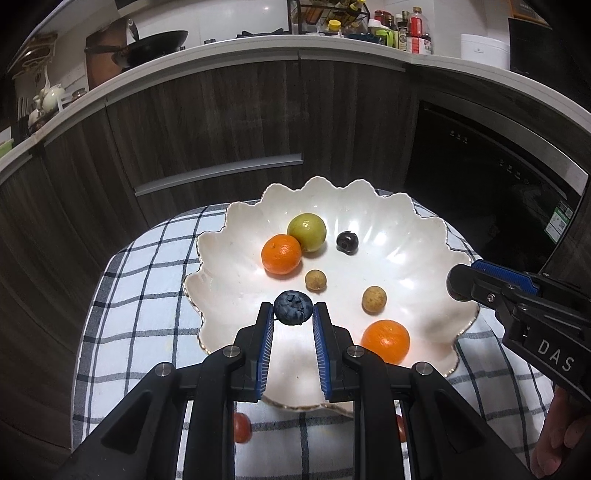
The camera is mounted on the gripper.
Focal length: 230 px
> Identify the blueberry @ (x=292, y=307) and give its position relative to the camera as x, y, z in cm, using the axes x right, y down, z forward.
(0.0, 2.9, 11.8)
